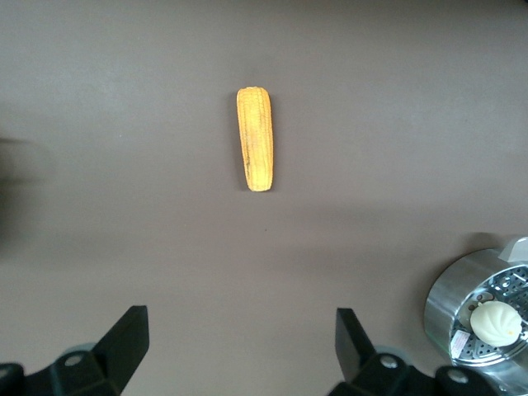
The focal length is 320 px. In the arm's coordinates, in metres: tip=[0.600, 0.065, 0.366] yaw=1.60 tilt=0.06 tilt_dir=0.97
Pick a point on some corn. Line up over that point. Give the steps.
Corn: pixel (253, 106)
Spot straight below the gripper: (246, 202)
Gap right in the image ≈ 0.013 m
Gap up in the image ≈ 0.147 m
Image right, in the arm's axes = (cos(yaw), sin(yaw)) = (cos(1.60), sin(1.60)) = (-0.029, 1.000)
Image up, in the arm's axes = (-sin(yaw), cos(yaw)) = (-1.000, -0.029)
Move = gap right · image right + gap up · image up = 0.013 · (-0.029, 1.000) + 0.147 · (-1.000, -0.029) = (-0.147, 0.009) m
New position = tip + move = (0.600, 0.065) + (-0.147, 0.009) = (0.453, 0.074) m
Distance to move = √((-0.147)² + 0.009²) = 0.147 m
Lined up already (within 0.02 m)? 0.147 ≥ 0.02, so no
